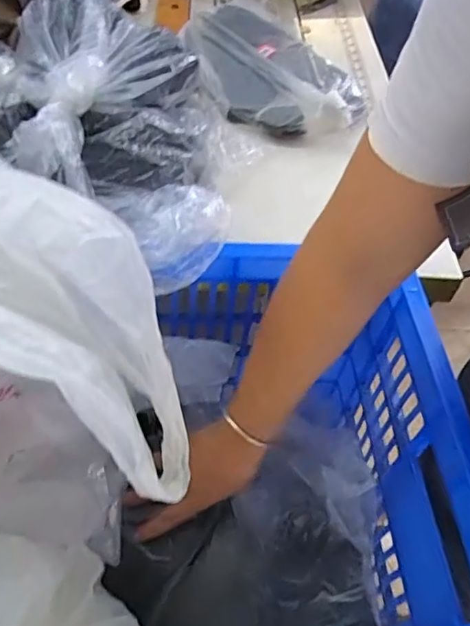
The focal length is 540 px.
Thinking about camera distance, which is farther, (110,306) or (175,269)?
(175,269)

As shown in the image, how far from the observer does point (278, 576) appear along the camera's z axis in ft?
1.726

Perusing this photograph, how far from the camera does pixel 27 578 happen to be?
361 millimetres

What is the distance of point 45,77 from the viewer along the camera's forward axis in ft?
1.458

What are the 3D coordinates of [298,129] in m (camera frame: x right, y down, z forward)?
(0.075, -0.218, 0.633)

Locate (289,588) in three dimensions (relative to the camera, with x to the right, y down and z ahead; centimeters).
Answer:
(5.1, 25.7, 52.0)

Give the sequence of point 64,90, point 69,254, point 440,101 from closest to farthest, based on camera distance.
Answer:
1. point 440,101
2. point 69,254
3. point 64,90

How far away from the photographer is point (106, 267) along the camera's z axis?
1.078 feet

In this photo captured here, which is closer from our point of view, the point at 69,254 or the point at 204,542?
the point at 69,254

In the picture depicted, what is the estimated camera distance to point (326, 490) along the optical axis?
22.56 inches

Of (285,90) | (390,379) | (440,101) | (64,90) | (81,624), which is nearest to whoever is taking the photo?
(440,101)

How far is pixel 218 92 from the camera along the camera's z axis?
2.133 ft

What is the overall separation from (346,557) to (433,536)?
0.119m

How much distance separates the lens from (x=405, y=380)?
470mm

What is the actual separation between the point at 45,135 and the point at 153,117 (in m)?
0.102

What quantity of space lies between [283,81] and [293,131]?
0.090 metres

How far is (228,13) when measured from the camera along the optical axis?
73.4 cm

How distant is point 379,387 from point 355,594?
0.197 meters

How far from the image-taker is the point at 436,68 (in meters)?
0.246

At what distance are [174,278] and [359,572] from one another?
343 millimetres

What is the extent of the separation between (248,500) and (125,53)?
474mm

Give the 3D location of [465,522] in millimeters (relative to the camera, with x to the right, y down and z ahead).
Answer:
(158, 143, 378)

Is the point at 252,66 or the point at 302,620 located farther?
the point at 252,66
